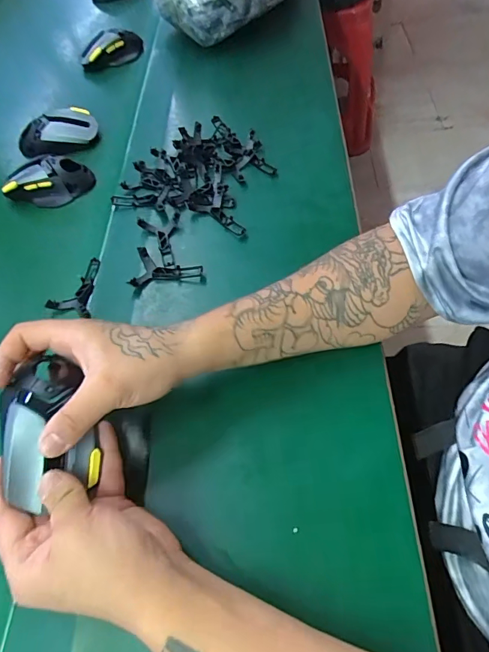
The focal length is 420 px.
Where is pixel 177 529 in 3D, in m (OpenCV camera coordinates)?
(-0.051, 0.155, 0.326)

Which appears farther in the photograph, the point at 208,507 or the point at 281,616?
the point at 208,507

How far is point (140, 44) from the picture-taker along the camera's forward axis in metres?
0.701

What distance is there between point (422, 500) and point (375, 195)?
1302mm

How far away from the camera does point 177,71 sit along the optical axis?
71.1cm

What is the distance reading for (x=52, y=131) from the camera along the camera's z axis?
22.52 inches

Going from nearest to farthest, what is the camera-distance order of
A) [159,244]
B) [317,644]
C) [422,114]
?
[317,644] < [159,244] < [422,114]

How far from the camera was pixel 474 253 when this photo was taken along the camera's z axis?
31.8 cm

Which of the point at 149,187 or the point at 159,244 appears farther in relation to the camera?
the point at 149,187

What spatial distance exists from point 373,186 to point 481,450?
1.333m

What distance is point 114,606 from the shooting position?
250 millimetres

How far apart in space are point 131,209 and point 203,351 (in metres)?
0.267

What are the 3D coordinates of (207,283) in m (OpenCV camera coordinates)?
(-0.040, -0.047, 0.465)

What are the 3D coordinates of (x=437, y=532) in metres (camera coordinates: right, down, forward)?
(0.165, 0.176, 0.367)

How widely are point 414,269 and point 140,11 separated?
84.4cm

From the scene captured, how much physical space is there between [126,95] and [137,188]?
0.769 feet

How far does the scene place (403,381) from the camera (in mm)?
532

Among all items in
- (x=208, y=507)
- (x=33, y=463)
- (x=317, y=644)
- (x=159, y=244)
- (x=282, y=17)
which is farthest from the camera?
(x=282, y=17)

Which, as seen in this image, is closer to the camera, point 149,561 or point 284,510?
point 149,561

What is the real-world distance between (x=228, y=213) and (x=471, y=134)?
1.494 metres

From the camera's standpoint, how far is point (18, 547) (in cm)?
26.9

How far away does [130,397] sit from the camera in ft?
0.979

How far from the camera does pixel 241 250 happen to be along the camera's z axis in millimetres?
487
